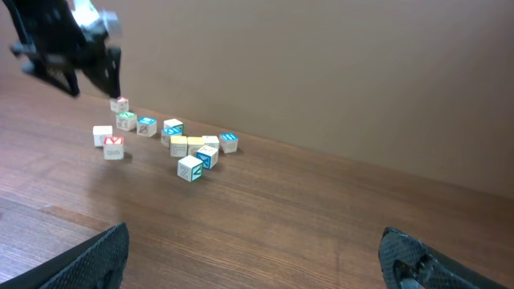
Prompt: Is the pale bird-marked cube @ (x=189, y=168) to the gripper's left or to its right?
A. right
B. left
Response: B. left

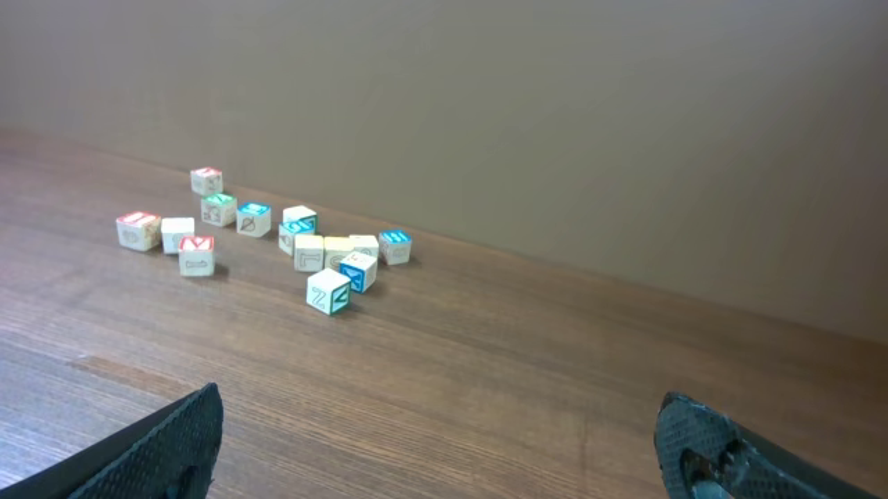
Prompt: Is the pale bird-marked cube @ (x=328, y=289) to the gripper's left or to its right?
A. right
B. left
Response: B. left

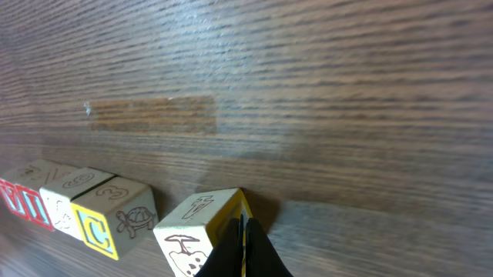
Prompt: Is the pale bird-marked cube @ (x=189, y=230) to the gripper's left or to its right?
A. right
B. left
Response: B. left

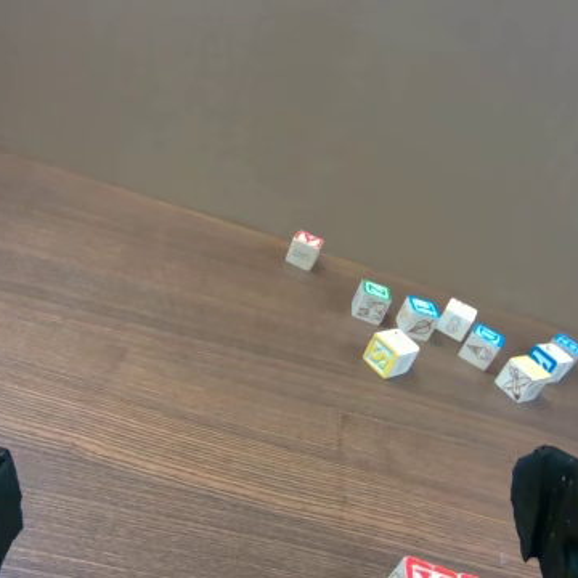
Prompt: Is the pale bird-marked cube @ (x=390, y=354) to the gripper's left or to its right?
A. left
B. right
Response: B. right

